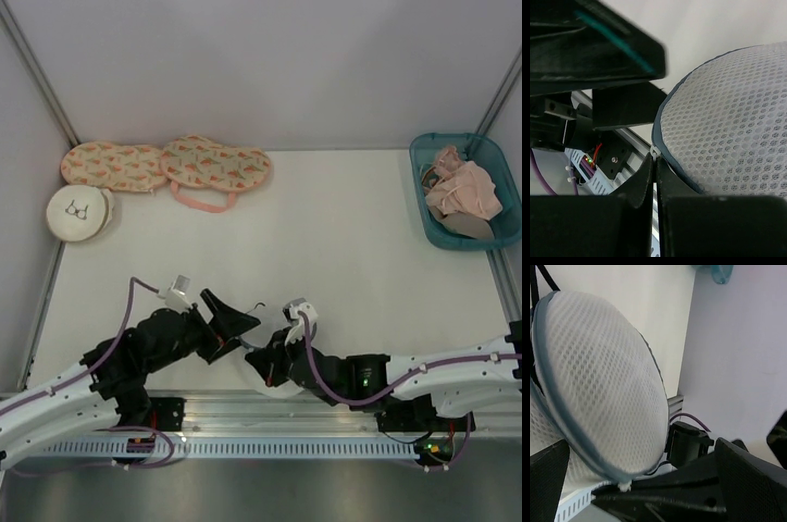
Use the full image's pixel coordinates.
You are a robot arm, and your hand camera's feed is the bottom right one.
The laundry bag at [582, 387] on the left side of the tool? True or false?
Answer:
true
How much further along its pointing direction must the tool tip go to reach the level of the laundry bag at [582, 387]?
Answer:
~24 millimetres
